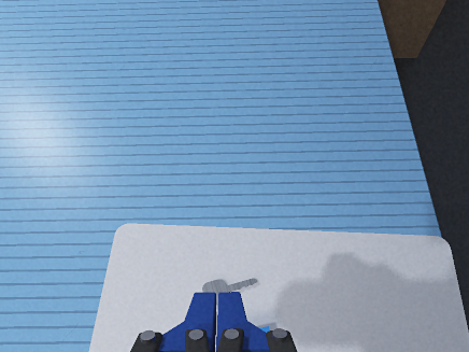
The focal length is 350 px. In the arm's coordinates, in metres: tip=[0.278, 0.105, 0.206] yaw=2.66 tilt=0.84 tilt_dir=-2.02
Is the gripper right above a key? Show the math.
Key: at (223, 286)
Going straight down, the gripper lands at: (234, 351)
Error right in the picture ≈ -0.010 m
Error up in the picture ≈ 0.059 m
Picture right, in the arm's axes = (cos(yaw), sin(yaw)) = (cos(2.66), sin(2.66)) = (-0.886, 0.463)
Picture up, in the arm's axes = (-sin(yaw), cos(yaw)) = (-0.463, -0.886)
Move = error right × picture right + error up × picture up = -0.010 × (-0.886, 0.463) + 0.059 × (-0.463, -0.886) = (-0.018, -0.057) m
Goal = tip + move = (0.278, 0.105) + (-0.018, -0.057) = (0.260, 0.048) m
Length of the move = √((-0.018)² + (-0.057)²) = 0.060 m
Lined up (within 0.02 m)? 0.060 ≥ 0.02, so no
